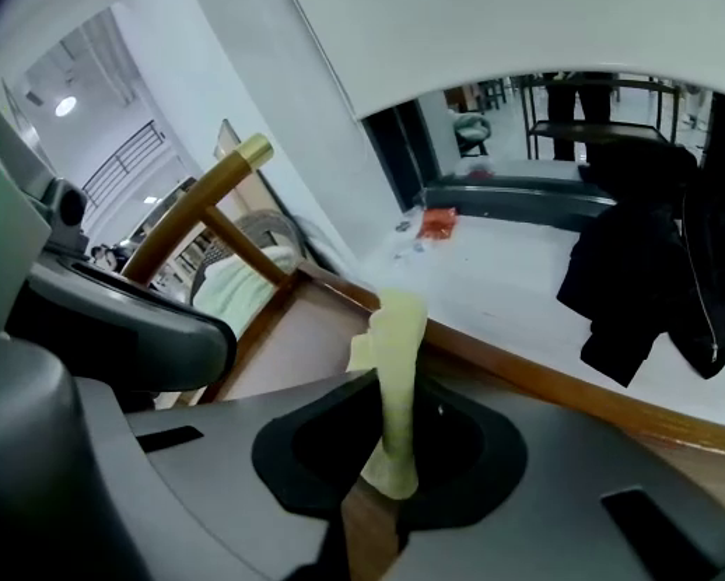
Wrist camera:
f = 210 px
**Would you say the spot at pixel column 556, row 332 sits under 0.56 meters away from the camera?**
Yep.

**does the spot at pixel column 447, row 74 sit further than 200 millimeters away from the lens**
Yep.

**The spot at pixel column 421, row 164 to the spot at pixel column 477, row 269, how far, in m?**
0.464 meters.

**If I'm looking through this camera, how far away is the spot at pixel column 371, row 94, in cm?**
37.2 centimeters.

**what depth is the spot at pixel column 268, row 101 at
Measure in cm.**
35.0 centimeters.

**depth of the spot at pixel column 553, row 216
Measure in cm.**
36.9 centimeters.

